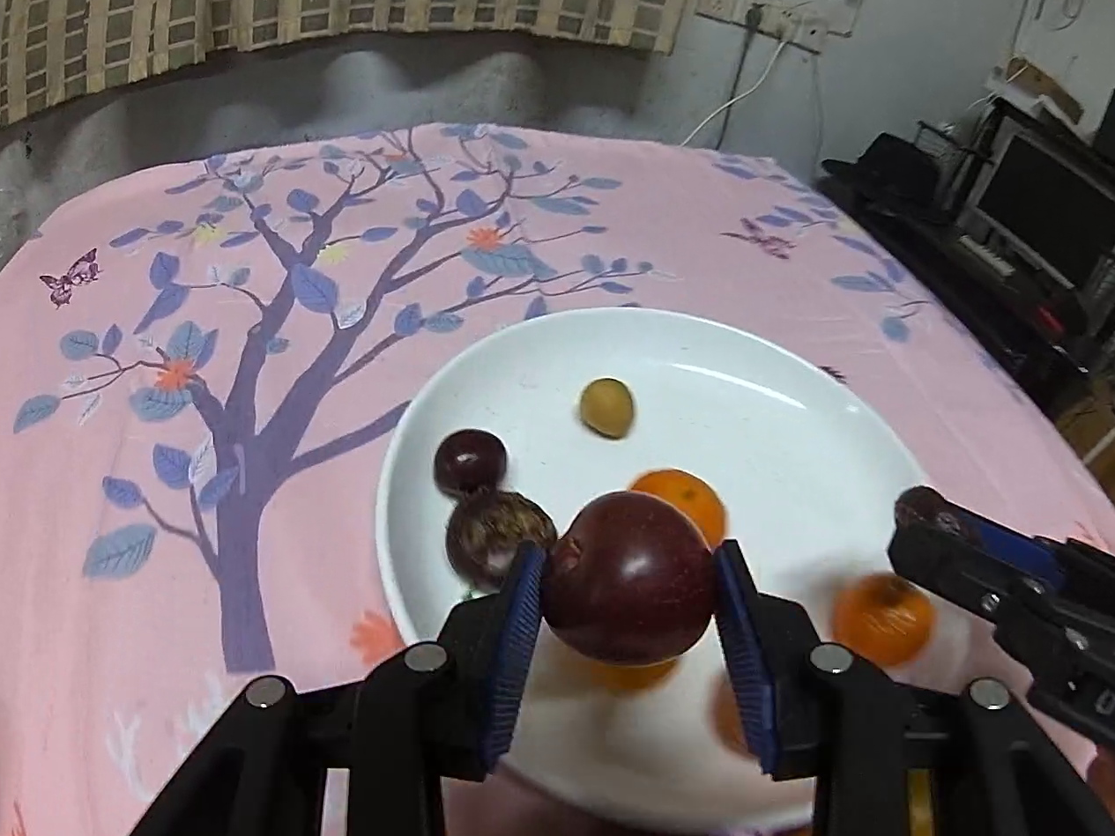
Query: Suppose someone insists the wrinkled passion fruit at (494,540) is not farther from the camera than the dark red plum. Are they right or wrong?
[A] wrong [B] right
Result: A
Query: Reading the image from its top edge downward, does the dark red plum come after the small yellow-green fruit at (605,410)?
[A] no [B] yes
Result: B
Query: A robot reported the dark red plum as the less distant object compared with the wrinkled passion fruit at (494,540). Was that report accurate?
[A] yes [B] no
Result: A
